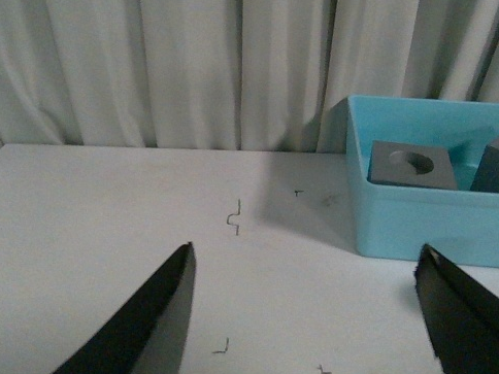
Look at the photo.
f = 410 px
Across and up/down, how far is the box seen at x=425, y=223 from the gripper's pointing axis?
right 6.5 inches, then down 7.8 inches
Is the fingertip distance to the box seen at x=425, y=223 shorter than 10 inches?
no
